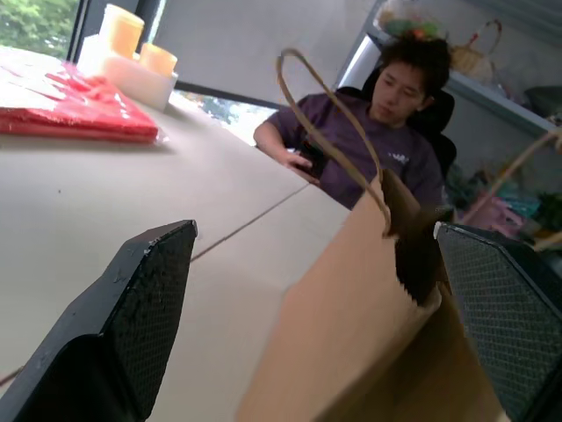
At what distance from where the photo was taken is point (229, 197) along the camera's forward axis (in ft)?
1.539

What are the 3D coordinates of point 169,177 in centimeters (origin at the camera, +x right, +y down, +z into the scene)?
(-13.8, -4.4, 43.3)

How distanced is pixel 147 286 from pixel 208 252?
0.280 metres

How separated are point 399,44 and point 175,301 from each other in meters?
1.142

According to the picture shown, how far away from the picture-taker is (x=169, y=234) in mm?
84

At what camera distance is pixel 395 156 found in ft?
3.495

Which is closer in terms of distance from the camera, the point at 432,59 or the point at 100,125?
the point at 100,125

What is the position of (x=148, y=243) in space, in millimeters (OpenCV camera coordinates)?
(-29, 7, 76)

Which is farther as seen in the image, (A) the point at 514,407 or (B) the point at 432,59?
(B) the point at 432,59

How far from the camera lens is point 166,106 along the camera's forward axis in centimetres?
65.5

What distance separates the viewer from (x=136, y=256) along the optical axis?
0.235 feet

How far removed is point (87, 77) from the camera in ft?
1.657

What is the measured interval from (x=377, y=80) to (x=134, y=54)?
860 mm

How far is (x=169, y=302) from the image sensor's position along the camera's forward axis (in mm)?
79

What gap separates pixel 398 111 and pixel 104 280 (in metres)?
1.122

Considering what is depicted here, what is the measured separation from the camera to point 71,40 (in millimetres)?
932

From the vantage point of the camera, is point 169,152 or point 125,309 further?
point 169,152
